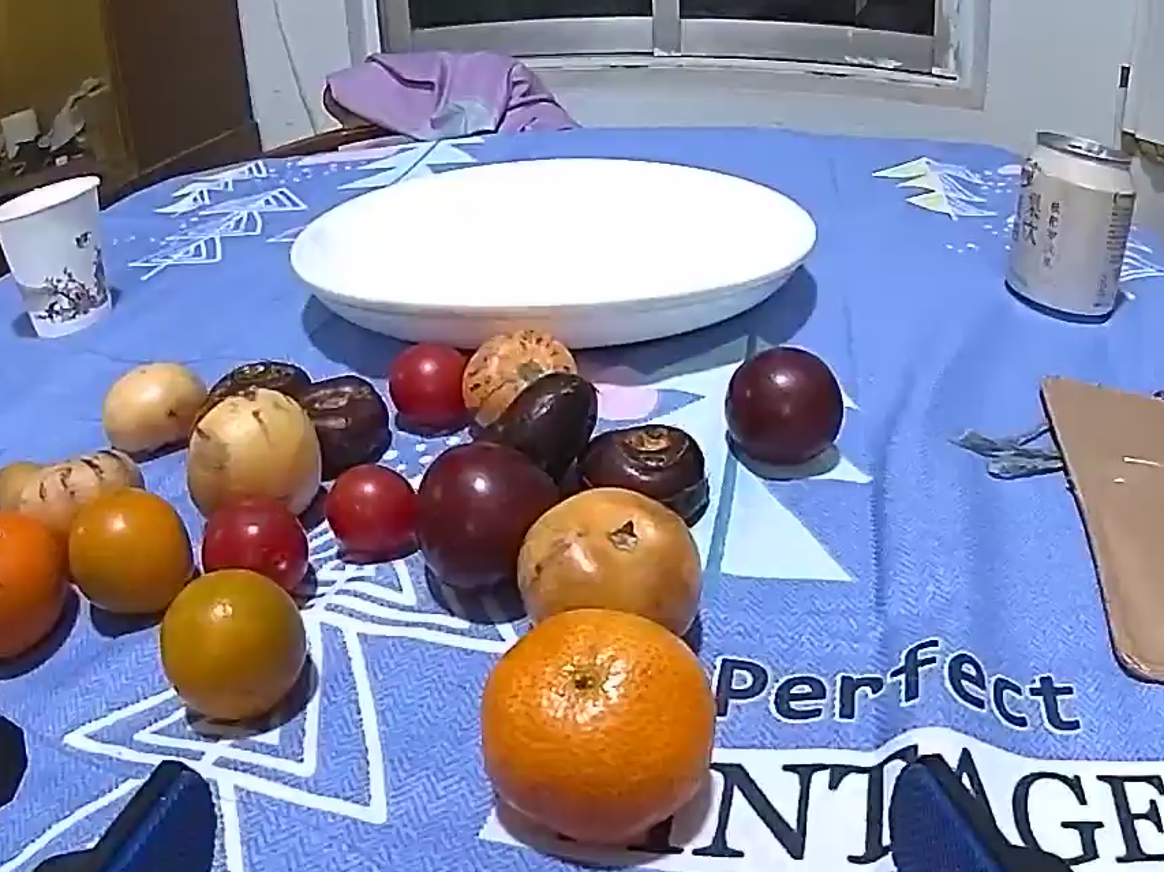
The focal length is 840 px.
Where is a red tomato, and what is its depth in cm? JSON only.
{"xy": [371, 506], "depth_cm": 23.7}
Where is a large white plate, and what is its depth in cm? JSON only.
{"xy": [599, 254], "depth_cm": 43.0}
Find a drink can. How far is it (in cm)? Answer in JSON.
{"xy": [1077, 199], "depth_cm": 33.6}
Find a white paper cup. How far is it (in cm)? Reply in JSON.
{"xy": [45, 229], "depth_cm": 39.1}
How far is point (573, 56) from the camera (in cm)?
144.4
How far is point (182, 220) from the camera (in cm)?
60.5
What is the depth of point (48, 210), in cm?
38.6
